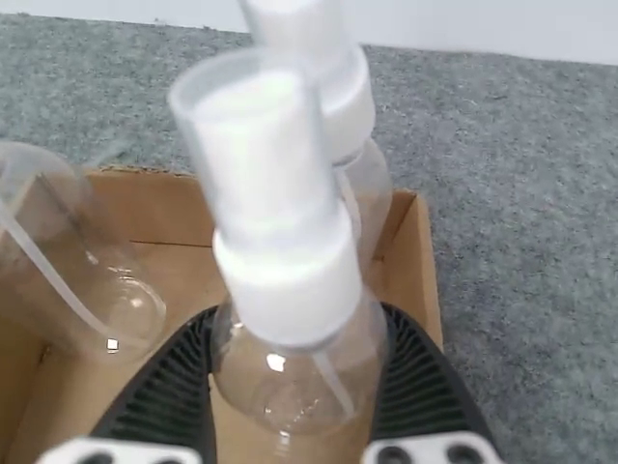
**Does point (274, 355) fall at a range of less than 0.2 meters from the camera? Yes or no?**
yes

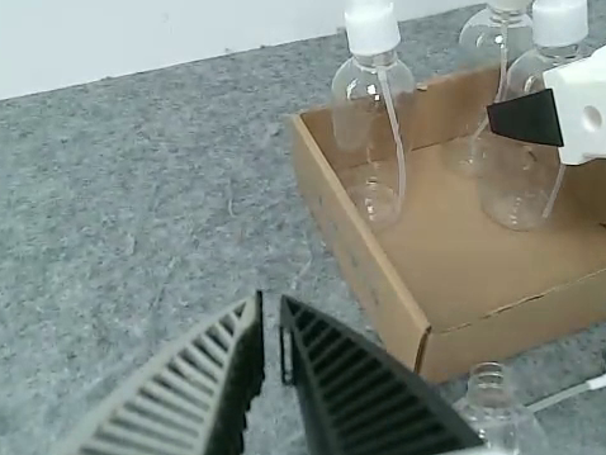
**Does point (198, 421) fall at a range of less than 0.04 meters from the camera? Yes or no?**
no

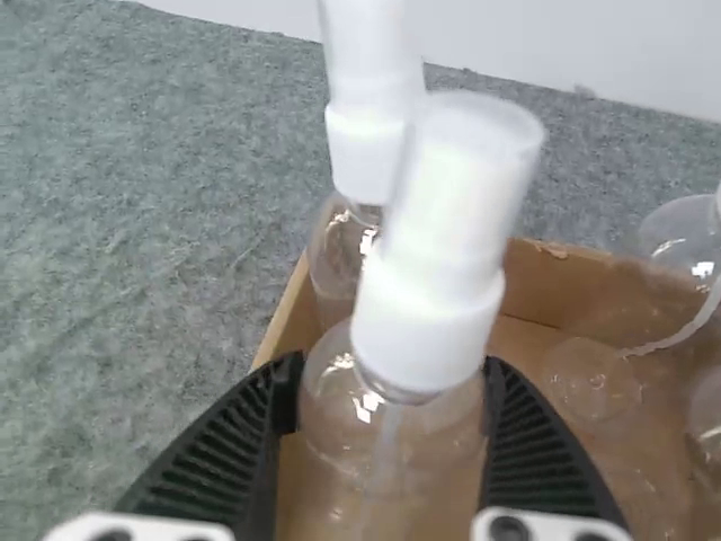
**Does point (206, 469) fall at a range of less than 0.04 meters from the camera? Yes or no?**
no

